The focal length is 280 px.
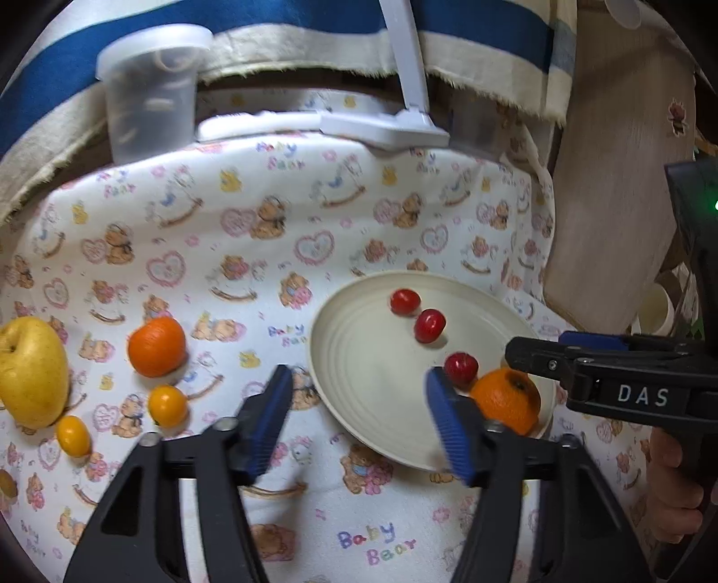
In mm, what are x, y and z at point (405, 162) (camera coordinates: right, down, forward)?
(43, -122, 222)

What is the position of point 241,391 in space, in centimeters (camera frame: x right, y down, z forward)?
(-8.1, 6.4, 17.2)

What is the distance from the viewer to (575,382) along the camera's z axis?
0.269 feet

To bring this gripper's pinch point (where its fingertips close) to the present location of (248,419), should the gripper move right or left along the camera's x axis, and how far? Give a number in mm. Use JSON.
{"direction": "left", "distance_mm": 33}

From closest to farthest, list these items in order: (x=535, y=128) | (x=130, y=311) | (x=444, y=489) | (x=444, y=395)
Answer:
(x=444, y=395) → (x=444, y=489) → (x=130, y=311) → (x=535, y=128)

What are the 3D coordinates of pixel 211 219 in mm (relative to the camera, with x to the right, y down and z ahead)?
(-112, -62, 184)

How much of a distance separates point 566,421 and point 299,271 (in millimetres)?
281

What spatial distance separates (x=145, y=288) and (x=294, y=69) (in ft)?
0.917

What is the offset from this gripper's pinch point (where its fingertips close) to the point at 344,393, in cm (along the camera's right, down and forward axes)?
(-0.8, 2.7, 4.4)

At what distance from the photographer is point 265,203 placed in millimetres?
196

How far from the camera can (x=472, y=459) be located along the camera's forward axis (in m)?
0.063

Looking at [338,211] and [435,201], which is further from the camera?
[435,201]

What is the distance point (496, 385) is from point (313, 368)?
0.113m

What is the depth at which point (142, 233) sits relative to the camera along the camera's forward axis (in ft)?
0.527

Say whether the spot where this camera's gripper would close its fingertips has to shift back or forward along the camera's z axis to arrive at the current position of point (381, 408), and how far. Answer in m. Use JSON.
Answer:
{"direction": "forward", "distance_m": 0.040}

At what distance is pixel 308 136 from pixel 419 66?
0.136 m

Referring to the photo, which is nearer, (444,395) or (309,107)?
(444,395)

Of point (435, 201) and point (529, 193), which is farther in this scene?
point (529, 193)

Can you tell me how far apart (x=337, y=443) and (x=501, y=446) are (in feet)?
0.374

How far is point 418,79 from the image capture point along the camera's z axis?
8.12 inches

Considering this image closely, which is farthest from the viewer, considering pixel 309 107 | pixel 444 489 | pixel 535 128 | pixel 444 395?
pixel 535 128

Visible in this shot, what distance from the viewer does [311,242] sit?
23.5 cm

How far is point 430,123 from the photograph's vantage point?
0.248m

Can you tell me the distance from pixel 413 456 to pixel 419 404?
45mm

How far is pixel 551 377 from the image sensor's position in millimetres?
110

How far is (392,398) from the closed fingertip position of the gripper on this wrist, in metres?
0.063

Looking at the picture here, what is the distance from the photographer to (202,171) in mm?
159
